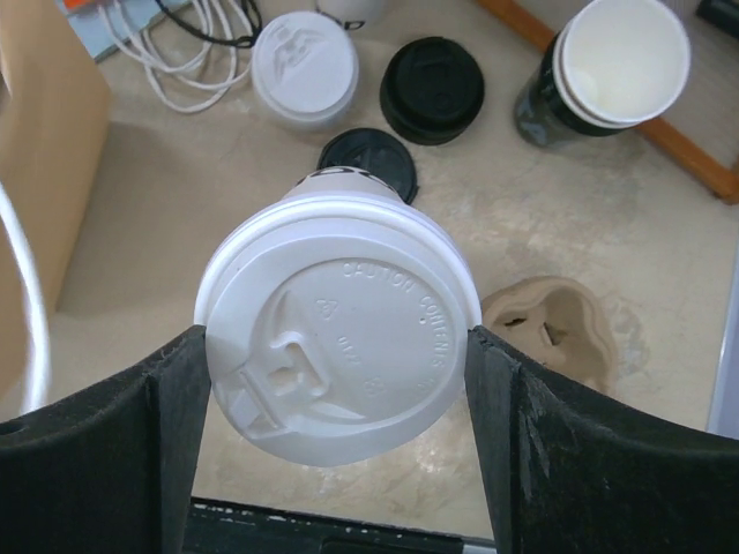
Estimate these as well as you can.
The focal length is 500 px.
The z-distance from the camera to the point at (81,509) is 0.070m.
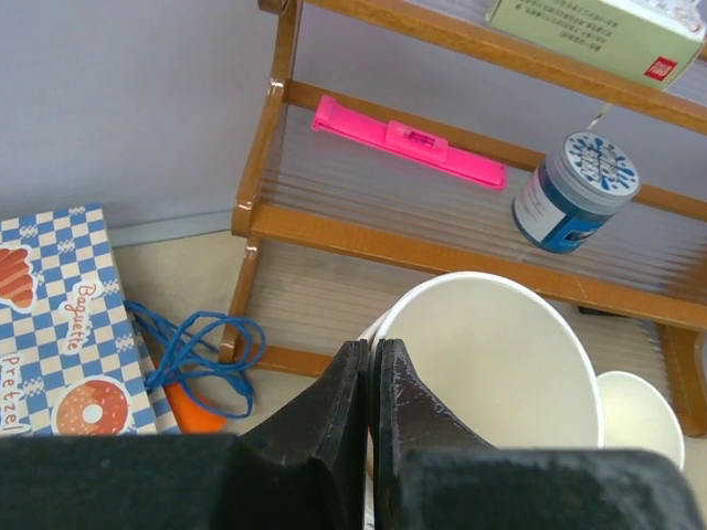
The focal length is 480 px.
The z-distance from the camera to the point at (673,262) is 0.397m.
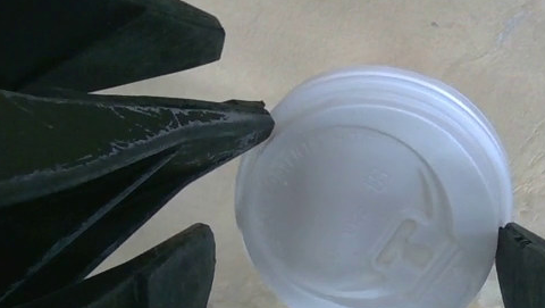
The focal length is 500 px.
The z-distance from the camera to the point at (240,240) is 0.296m.
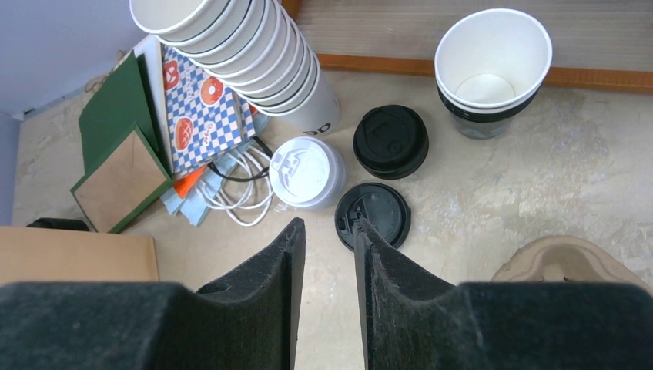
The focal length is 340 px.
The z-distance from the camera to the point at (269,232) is 0.463m.
